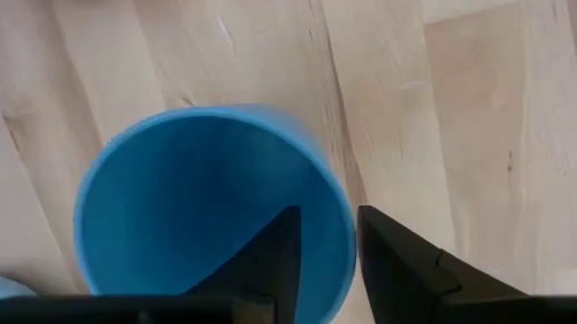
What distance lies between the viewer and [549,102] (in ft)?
0.593

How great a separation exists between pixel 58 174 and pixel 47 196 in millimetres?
16

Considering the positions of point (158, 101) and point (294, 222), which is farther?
point (158, 101)

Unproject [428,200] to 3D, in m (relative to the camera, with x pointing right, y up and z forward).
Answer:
(0.078, -0.021, 0.199)

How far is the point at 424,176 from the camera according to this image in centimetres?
19.5

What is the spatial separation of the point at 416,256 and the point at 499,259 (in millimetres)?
168

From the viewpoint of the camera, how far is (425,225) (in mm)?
203

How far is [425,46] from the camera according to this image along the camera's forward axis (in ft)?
0.585

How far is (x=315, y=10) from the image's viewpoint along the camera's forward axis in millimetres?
178

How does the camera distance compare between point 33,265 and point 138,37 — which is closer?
point 138,37

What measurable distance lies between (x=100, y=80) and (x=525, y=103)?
22.4 centimetres

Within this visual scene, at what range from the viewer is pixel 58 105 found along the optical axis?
199mm

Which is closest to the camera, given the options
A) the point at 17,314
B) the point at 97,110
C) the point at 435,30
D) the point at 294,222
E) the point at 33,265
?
the point at 17,314

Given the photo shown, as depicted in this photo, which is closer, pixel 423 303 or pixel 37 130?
pixel 423 303

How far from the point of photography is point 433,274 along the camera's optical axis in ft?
0.215

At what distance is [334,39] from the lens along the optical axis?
18.1 cm

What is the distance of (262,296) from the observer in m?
0.057

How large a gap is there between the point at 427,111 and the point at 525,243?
0.097 meters

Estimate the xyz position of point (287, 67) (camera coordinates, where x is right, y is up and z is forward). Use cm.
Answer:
(0.0, 4.9, 18.6)

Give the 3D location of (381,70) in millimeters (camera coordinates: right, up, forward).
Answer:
(48, 47, 183)

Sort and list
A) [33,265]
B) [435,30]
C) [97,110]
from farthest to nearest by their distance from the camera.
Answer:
[33,265], [97,110], [435,30]

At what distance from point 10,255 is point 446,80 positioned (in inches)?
10.78

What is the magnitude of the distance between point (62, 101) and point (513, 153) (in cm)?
24.6
